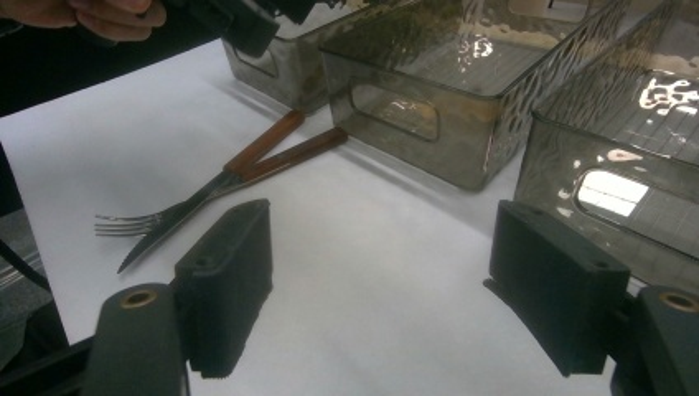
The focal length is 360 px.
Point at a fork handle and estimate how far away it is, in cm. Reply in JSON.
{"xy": [330, 137], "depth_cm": 31.0}
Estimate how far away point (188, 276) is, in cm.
6.9
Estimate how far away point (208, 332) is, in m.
0.07
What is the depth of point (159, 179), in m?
0.31
